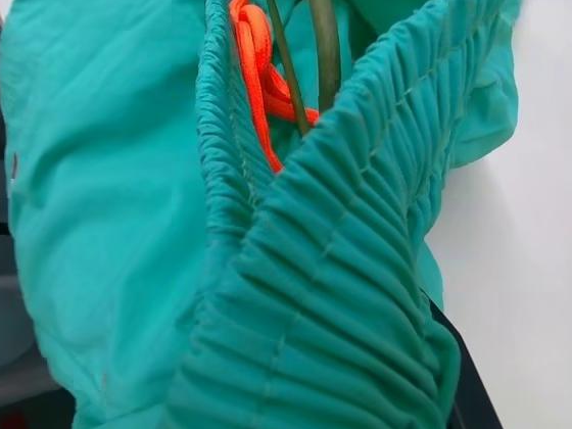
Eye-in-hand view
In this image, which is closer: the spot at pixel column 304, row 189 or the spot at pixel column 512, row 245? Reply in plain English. The spot at pixel column 304, row 189 is closer.
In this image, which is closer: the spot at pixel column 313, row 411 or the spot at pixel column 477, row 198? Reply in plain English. The spot at pixel column 313, row 411 is closer.
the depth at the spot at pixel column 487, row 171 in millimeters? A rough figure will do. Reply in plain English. That's 203 mm.
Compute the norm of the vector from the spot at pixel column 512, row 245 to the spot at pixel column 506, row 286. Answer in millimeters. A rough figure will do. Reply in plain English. About 21 mm.
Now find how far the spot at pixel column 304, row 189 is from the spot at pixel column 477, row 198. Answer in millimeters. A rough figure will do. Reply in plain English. The distance is about 165 mm.
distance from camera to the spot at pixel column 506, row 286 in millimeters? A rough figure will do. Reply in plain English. Looks like 192 mm.
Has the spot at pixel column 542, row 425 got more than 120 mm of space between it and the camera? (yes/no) Yes.
